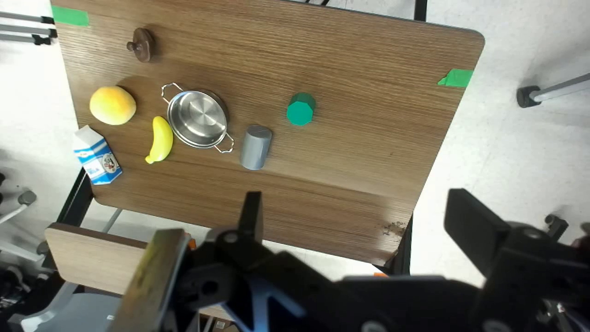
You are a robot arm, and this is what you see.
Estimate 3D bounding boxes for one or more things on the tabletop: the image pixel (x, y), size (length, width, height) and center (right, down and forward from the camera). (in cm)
green octagonal block: [300, 109], [3.7, 3.5, 4.8], [1.1, -8.8, 50.6] cm
brown wooden knob: [142, 44], [4.5, 3.3, 2.8], [-22.5, -18.1, 50.6] cm
gray cylinder: [256, 140], [6.1, 4.1, 5.2], [-6.1, -3.5, 55.1] cm
yellow orange fruit: [114, 105], [5.6, 5.5, 4.5], [-29.7, -10.2, 55.9] cm
silver metal pot: [198, 118], [12.2, 9.9, 1.7], [-16.0, -7.9, 56.3] cm
yellow banana: [162, 140], [8.5, 3.8, 2.8], [-23.4, -4.3, 59.3] cm

